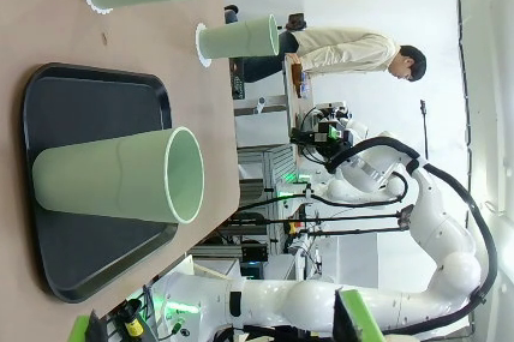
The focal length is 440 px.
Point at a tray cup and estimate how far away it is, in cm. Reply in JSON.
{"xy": [121, 178], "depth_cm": 36.3}
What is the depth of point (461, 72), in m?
3.065
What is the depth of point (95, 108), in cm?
53.9
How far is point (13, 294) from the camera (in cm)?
37.3
